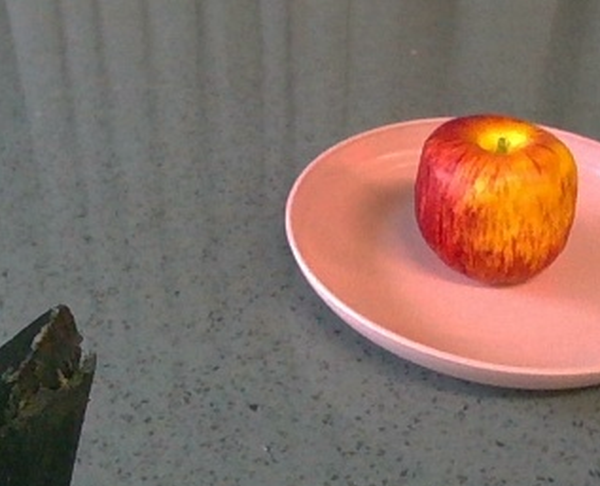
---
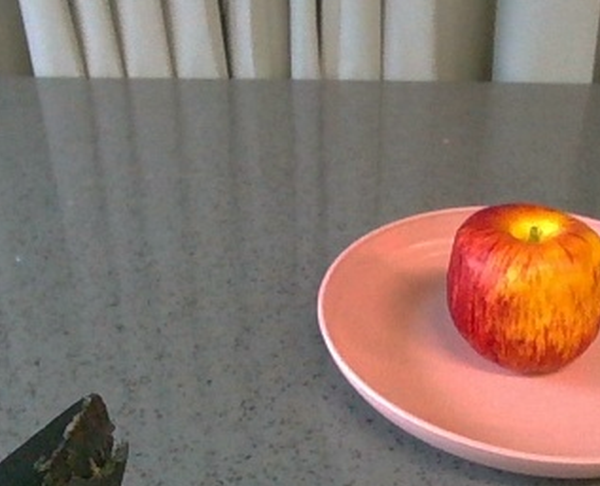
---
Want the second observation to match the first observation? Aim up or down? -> Down.
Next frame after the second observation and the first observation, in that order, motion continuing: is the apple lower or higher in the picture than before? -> Higher.
